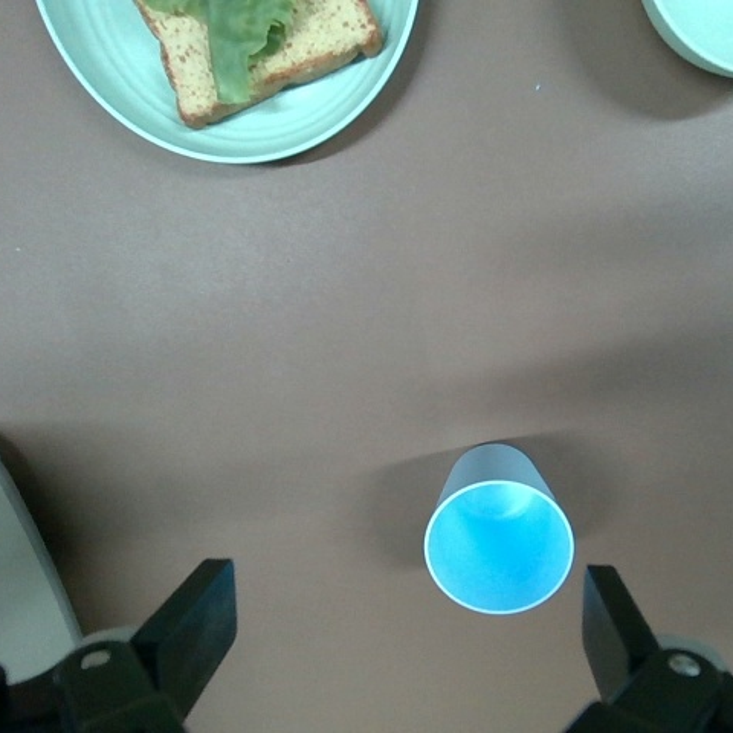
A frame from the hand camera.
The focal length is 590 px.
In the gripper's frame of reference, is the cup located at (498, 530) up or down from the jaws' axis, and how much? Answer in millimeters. Down 57 millimeters
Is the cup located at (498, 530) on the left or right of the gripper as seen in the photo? Right
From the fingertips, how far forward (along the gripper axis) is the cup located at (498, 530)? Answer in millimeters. Roughly 210 millimeters
